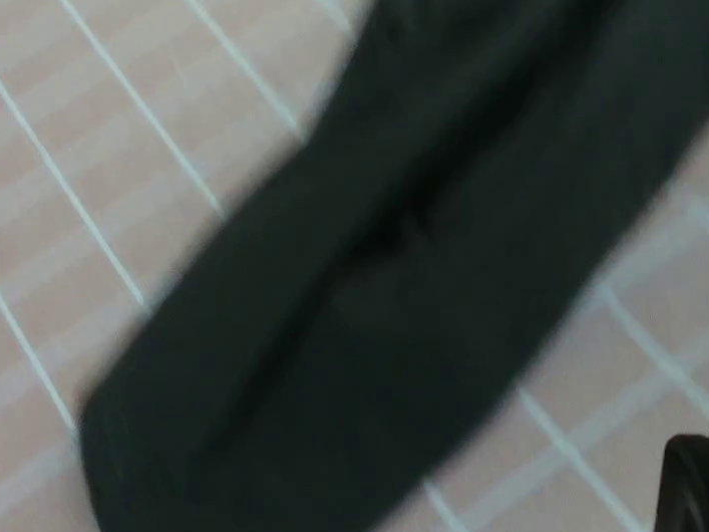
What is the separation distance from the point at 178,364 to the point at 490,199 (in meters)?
0.14

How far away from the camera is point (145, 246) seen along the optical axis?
14.88 inches

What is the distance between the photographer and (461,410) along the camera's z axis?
1.076ft

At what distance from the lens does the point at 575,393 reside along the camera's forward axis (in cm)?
32.3

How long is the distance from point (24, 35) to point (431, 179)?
212 mm

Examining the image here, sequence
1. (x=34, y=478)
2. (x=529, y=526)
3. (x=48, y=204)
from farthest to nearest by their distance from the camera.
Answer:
1. (x=48, y=204)
2. (x=34, y=478)
3. (x=529, y=526)

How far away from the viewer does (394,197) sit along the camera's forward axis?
14.00 inches

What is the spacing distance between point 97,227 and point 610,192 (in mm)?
210

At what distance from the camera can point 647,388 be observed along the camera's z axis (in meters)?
0.32

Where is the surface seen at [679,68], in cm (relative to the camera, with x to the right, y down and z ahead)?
(13.0, -7.9, 35.9)

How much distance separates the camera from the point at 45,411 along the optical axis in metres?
0.36

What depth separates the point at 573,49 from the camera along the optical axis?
36.6 cm

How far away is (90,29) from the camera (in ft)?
1.40

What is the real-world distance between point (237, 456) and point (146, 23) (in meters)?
0.21

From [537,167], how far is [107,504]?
0.680 ft

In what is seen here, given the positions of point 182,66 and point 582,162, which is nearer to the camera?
point 582,162

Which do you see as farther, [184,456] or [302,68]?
[302,68]

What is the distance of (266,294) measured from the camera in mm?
354

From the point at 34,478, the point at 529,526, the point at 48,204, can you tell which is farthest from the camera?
the point at 48,204

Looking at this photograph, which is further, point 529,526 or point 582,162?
point 582,162

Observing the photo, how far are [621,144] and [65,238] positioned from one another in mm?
231

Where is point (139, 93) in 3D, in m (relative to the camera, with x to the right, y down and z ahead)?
(-0.095, -0.076, 0.408)

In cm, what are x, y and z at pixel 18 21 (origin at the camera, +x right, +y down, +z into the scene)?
(-15.8, -11.5, 43.7)
